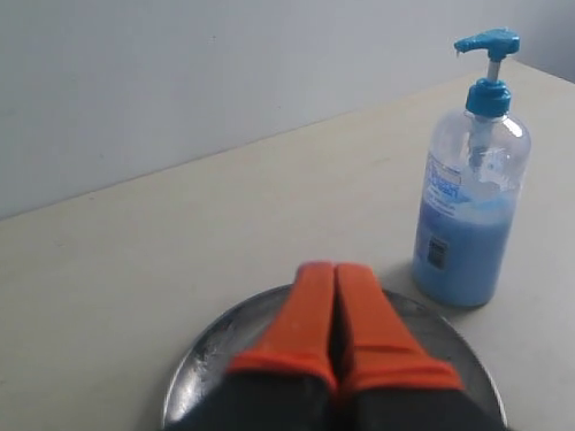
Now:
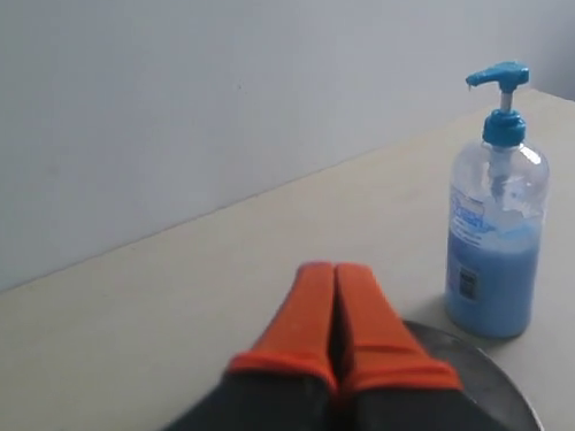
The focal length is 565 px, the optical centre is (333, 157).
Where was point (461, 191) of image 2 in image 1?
[439, 160]
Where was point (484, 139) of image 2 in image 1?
[467, 108]
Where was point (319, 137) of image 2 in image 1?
[296, 94]
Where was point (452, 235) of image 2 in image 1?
[425, 203]
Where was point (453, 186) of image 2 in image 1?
[431, 155]
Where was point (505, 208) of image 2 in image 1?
[482, 179]
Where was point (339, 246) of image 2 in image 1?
[310, 207]
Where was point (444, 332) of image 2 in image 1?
[410, 300]
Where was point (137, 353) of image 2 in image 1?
[94, 304]
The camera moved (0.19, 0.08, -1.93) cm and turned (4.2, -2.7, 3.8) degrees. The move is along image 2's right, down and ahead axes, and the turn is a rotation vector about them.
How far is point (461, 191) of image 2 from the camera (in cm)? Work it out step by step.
Same point in image 1: (439, 160)
Lens distortion: small
Corrected for the turn = (439, 160) rotated by (-4.2, 2.7, -3.8) degrees = (468, 194)
Parallax in x = 468 − 461 = 7 px, too small to triangulate
Depth by eye ≈ 50.3 cm
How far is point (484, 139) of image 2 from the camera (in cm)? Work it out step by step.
Same point in image 1: (467, 108)
Lens distortion: small
Corrected for the turn = (467, 108) rotated by (-4.2, 2.7, -3.8) degrees = (493, 139)
Parallax in x = 493 − 484 = 9 px, too small to triangulate
Depth by eye ≈ 49.5 cm
